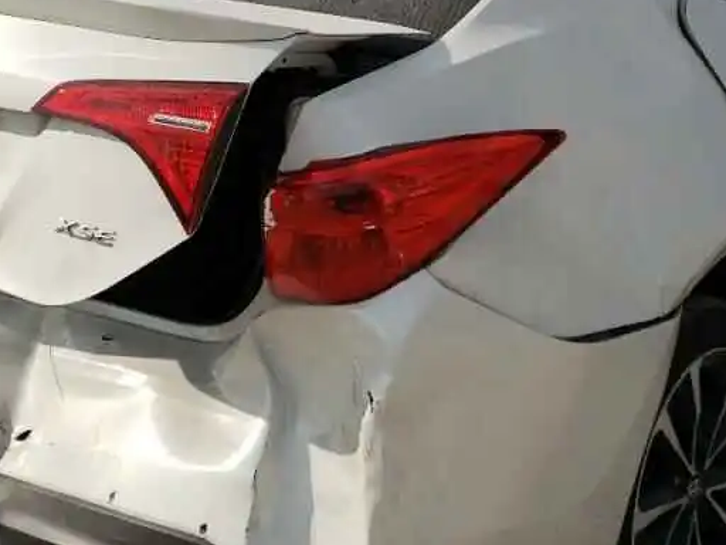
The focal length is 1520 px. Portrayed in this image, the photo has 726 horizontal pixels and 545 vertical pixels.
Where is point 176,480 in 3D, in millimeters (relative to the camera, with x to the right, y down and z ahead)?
(-289, 321, 2369)

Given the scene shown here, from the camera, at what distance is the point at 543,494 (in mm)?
2458

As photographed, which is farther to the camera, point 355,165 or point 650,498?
point 650,498

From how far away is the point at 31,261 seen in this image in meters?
2.35

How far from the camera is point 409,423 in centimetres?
227

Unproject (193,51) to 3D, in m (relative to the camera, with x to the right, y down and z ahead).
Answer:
(-0.25, -0.33, 2.25)

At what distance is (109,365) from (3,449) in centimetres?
25

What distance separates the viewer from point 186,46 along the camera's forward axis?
227cm

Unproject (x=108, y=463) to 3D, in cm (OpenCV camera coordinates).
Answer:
(-40, 30, 243)

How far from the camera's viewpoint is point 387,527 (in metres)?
2.28

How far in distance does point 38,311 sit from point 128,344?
0.19 metres

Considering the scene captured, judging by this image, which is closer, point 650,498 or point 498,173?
point 498,173

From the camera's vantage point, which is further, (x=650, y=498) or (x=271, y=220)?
(x=650, y=498)

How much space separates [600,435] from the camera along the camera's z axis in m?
2.53

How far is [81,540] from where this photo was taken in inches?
96.0

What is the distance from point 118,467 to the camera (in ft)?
7.95

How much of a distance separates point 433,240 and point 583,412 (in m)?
0.43

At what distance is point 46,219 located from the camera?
234cm

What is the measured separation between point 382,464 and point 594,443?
44 cm

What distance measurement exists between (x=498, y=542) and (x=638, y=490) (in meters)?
0.45

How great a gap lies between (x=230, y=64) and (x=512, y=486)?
0.80 metres
